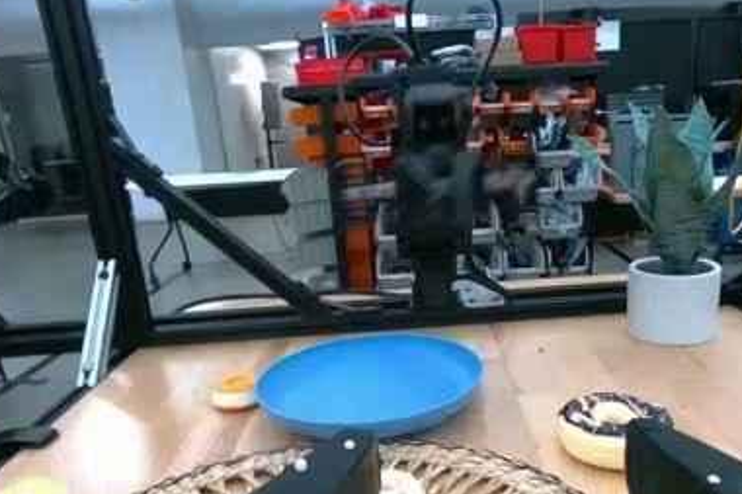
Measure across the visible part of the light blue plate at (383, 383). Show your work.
True size ≈ 18.6 cm
Edges: (256, 386), (475, 386)
Size in the image = 475 - 256 = 219 px
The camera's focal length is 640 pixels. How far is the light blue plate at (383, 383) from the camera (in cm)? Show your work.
Distance from the camera = focal length × true size / size in the image = 640 × 18.6 / 219 = 54.4 cm
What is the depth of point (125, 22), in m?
4.06
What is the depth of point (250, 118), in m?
4.30
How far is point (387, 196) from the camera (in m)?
0.59
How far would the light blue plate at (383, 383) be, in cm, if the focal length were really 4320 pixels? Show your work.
Distance from the camera = focal length × true size / size in the image = 4320 × 18.6 / 219 = 366.9 cm
